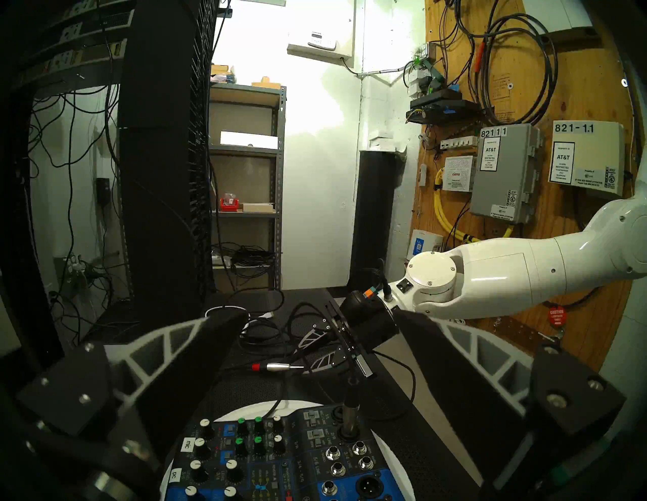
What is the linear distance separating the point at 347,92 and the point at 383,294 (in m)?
1.858

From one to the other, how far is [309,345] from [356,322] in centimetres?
9.2

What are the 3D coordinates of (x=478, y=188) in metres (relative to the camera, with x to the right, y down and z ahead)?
(0.653, -0.253, 0.968)

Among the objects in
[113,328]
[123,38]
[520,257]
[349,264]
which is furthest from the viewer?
[349,264]

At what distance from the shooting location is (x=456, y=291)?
367 mm

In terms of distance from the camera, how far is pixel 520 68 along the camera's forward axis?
82.0 cm

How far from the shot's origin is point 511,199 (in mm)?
828

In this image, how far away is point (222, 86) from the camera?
50.42 inches

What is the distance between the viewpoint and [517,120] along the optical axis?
0.861 meters

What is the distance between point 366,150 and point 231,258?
46.71 inches

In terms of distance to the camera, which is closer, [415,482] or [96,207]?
[415,482]

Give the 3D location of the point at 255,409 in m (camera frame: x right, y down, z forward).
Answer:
(-0.088, 0.213, 0.303)

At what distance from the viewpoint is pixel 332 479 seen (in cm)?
17.3

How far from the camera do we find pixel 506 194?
849mm

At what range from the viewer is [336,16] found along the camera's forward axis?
155.1cm

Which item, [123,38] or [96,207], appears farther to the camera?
[96,207]

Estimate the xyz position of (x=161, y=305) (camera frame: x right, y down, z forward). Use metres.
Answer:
(-0.357, 0.126, 0.510)

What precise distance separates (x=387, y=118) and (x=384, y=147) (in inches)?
14.12

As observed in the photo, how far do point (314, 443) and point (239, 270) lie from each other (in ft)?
4.659

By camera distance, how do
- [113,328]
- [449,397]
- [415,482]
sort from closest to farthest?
[449,397]
[415,482]
[113,328]

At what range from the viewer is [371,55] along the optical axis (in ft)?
5.542

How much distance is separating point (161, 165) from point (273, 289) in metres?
1.370

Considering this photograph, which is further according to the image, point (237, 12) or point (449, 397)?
point (237, 12)
